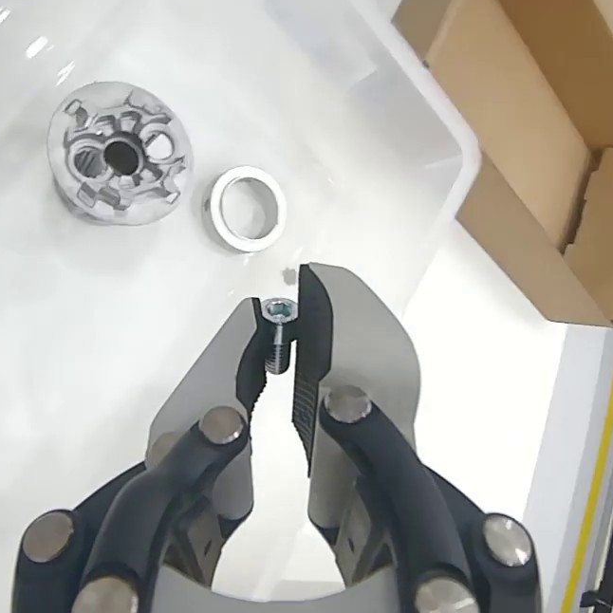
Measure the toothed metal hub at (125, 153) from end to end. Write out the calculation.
Actual size ≈ 5.3 cm
Endpoints: (48, 153), (191, 153)
Size in the image = 191 − 48 = 143 px
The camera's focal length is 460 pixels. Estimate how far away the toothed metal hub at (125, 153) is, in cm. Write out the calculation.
Depth = focal length × actual size / size in the image = 460 × 5.3 / 143 = 17.0 cm
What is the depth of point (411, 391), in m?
0.09
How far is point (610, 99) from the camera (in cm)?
45.1
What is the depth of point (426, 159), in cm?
25.7
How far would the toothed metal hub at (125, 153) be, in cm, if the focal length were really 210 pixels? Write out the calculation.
Depth = focal length × actual size / size in the image = 210 × 5.3 / 143 = 7.8 cm
